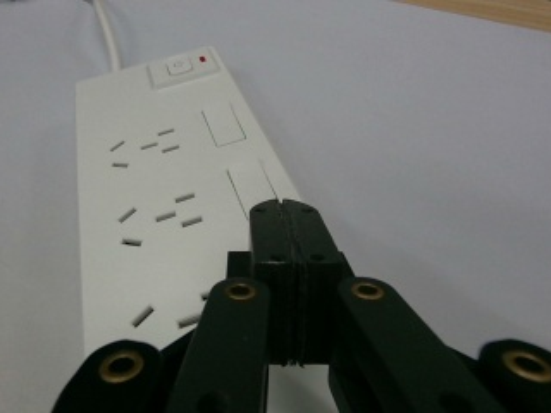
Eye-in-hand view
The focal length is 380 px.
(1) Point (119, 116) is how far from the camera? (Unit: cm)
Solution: 18.2 cm
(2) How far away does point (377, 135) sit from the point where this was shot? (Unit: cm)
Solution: 19.8 cm
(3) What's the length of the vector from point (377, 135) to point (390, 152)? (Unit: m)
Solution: 0.014 m
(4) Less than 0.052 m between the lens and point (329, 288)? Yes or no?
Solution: no
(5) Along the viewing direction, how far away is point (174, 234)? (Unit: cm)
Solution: 13.4 cm
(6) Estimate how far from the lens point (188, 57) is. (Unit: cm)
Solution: 20.9 cm
